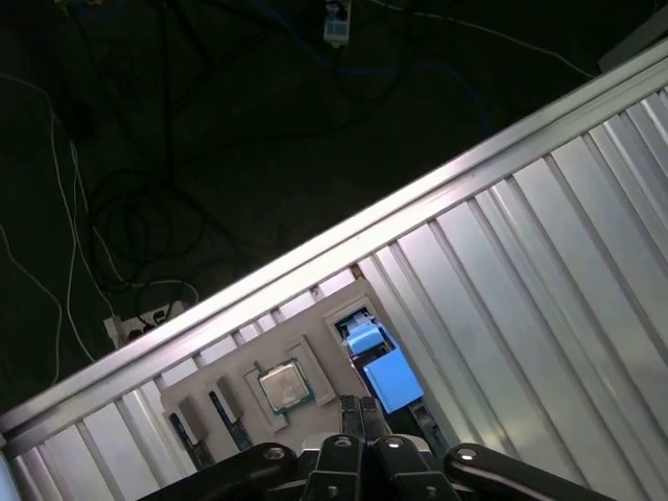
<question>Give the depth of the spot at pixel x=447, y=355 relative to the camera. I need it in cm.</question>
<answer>Close to 36.0 centimetres.</answer>
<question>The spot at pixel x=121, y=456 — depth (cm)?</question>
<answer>It's about 35.7 centimetres away.</answer>
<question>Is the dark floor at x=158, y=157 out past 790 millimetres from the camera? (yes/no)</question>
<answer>yes</answer>
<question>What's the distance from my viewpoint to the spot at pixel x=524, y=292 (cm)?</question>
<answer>36.2 centimetres from the camera.</answer>
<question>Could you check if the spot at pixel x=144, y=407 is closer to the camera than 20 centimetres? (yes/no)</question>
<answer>no</answer>
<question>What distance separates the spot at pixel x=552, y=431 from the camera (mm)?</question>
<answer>Estimated at 357 millimetres.</answer>
